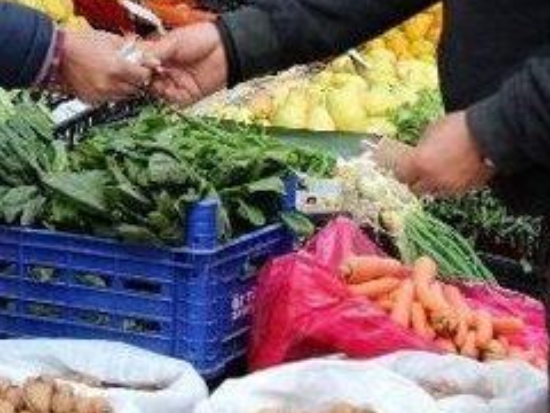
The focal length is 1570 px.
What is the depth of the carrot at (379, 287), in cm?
412.5
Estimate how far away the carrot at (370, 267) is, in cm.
423.4
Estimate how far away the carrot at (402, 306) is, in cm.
404.3
